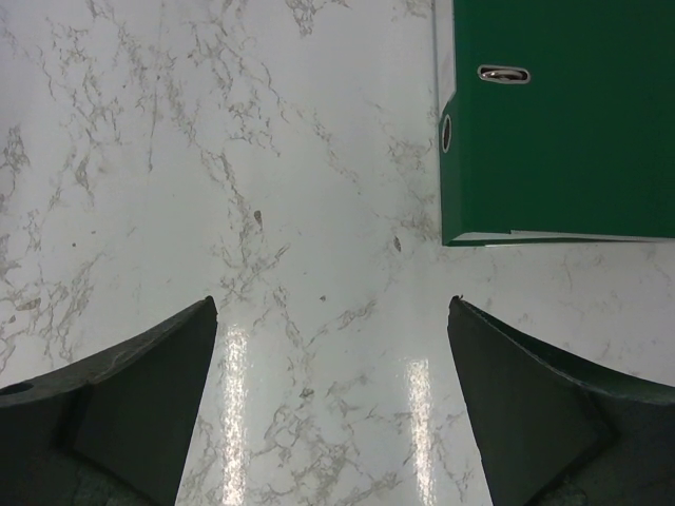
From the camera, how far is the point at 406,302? about 35.5cm
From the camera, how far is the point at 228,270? about 37.6cm
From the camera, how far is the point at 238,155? about 39.0cm
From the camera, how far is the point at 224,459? about 35.3cm
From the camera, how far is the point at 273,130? about 39.0cm
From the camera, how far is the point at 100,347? about 38.0cm
